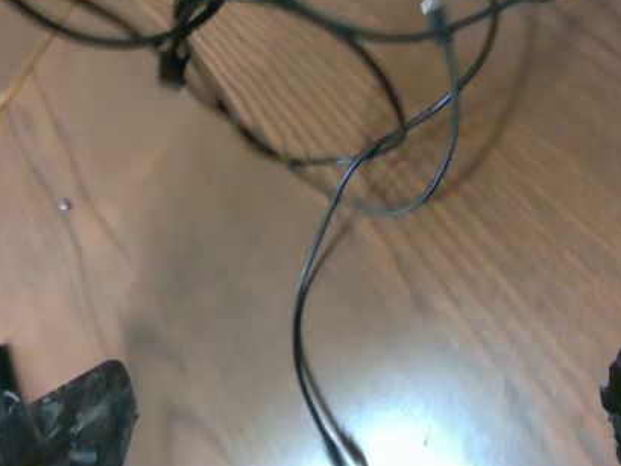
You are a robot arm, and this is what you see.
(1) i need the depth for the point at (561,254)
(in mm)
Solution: 278 mm
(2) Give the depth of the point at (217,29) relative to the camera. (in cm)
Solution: 52.3 cm
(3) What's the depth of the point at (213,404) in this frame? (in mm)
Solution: 403 mm
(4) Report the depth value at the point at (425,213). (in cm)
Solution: 33.5 cm
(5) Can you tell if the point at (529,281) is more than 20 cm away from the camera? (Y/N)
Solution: Y
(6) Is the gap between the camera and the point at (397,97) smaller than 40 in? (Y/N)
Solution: Y
